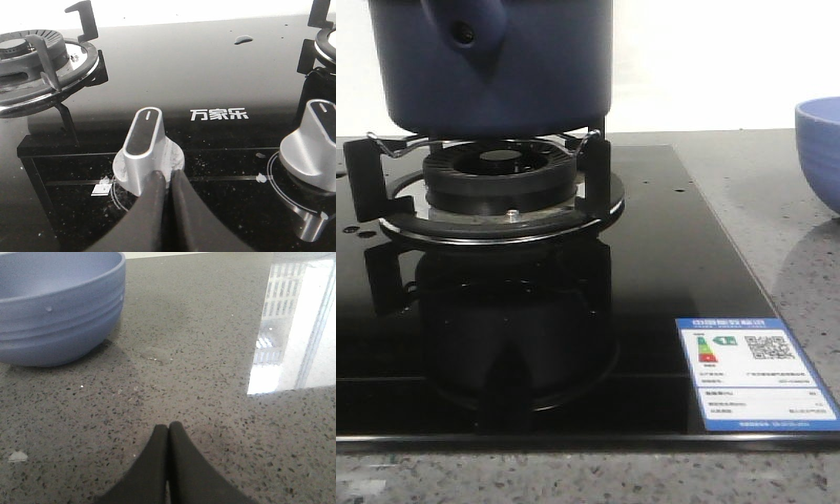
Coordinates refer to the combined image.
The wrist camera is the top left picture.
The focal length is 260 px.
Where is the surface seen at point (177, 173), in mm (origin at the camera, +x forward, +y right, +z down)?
(108, 4, 24)

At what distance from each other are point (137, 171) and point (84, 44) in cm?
26.9

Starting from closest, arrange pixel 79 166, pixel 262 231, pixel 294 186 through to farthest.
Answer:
pixel 262 231
pixel 294 186
pixel 79 166

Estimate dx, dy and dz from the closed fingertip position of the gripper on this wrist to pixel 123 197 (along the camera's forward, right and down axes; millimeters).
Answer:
(42, -27, 17)

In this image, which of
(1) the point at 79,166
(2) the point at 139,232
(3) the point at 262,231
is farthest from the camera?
(1) the point at 79,166

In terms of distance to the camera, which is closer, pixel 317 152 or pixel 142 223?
pixel 142 223

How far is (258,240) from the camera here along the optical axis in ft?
0.429

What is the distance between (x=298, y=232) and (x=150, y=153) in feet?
0.280

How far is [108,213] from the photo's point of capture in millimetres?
149

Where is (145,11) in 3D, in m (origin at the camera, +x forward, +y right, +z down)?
(0.526, -0.047, -0.210)

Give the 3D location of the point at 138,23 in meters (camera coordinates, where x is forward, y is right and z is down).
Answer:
(0.513, -0.059, -0.182)

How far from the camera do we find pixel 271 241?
0.426ft

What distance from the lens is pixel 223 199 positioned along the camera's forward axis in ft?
0.498

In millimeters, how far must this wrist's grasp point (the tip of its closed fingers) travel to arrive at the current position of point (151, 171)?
21

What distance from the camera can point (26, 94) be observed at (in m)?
0.250

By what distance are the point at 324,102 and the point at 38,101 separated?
0.794 ft

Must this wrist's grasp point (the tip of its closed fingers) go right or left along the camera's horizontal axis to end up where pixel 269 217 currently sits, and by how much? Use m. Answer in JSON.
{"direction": "right", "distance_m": 0.055}

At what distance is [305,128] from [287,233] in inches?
2.34

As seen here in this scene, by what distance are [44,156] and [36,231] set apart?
6.3 cm

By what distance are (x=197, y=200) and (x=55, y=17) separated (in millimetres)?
540

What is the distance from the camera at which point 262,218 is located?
0.140 m

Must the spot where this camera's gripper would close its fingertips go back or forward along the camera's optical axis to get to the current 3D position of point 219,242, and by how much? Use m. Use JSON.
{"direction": "back", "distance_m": 0.052}

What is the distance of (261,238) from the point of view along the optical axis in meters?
0.131

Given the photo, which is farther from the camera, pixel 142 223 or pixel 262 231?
pixel 262 231

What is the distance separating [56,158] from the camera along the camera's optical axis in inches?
7.49

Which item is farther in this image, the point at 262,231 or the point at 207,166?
the point at 207,166

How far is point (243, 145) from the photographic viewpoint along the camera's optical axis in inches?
7.37
